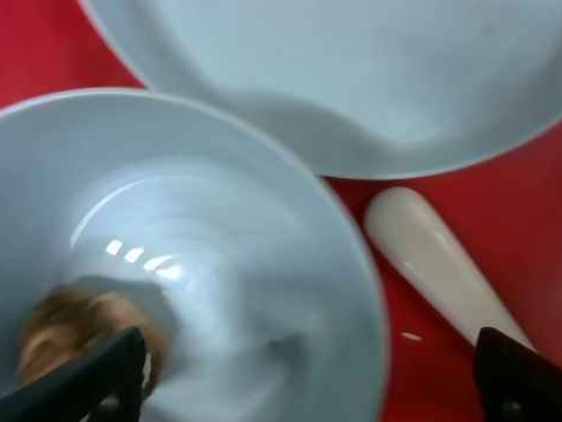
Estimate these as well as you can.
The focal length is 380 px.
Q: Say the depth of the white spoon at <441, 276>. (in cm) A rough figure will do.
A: 12 cm.
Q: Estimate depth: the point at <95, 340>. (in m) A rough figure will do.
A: Roughly 0.12 m from the viewpoint.
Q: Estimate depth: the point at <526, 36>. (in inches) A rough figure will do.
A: The camera is 5 in from the point at <526, 36>.
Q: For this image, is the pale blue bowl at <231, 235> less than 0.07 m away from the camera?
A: no
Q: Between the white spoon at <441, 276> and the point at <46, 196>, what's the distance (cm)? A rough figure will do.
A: They're about 13 cm apart.
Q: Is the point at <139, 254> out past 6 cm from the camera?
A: yes
